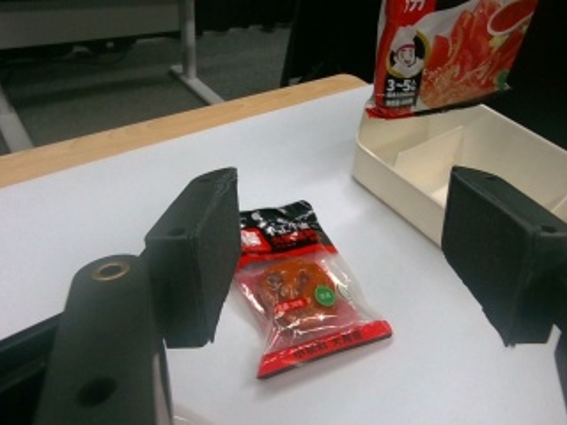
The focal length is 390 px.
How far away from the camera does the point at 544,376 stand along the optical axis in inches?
11.18

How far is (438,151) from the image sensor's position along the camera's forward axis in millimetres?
425

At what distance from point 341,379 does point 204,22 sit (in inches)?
95.47

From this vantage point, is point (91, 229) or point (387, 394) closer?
point (387, 394)

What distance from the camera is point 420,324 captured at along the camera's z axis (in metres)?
0.306

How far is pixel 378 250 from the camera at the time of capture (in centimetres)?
36.1

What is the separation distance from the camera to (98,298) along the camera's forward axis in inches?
2.71

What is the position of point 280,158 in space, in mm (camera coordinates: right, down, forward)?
(-2, -62, 448)

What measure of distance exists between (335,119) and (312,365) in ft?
1.167

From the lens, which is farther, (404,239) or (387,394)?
(404,239)

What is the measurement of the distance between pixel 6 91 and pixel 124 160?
5.432 ft

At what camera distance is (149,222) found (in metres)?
0.353

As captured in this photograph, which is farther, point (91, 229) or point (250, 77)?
point (250, 77)

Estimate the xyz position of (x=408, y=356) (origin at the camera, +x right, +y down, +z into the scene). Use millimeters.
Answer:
(95, 110, 284)

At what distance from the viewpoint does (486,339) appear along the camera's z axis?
303mm

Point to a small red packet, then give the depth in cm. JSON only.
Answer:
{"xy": [302, 287], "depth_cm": 29.4}

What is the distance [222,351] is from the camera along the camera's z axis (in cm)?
27.3

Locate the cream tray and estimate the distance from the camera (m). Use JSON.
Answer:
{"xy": [509, 154], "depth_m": 0.401}

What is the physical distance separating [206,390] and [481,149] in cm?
37.7
